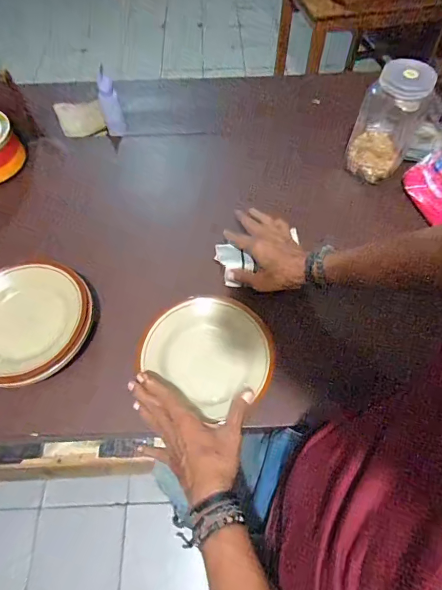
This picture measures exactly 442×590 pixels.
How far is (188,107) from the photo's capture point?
3.206 ft

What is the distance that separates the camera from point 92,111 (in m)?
0.970

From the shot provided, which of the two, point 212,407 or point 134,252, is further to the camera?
point 134,252

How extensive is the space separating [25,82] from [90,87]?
16.5 centimetres

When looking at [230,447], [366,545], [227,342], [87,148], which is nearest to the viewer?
[366,545]

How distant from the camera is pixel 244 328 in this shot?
23.37 inches

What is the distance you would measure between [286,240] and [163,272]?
560mm

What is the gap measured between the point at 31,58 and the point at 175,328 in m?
0.848

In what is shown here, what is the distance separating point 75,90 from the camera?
1.020m

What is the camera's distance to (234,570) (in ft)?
1.129

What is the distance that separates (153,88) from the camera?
982mm

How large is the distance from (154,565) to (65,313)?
105.2cm

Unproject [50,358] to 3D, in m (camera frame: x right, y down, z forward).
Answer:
(-0.266, 0.099, 0.564)

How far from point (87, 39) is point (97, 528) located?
1.617m

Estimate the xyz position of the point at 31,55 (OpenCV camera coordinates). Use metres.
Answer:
(-0.484, -0.610, 0.922)

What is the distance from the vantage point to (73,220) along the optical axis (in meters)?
0.929

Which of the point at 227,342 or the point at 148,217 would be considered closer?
the point at 227,342

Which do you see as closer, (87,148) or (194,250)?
(87,148)

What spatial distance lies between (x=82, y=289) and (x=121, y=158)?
1.505 feet

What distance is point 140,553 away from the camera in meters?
1.204

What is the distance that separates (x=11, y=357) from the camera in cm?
55.2

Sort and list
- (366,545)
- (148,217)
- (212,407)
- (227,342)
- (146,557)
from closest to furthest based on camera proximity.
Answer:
(366,545), (212,407), (227,342), (148,217), (146,557)

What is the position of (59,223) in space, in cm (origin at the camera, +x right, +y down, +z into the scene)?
(-40.7, -17.9, 91.0)
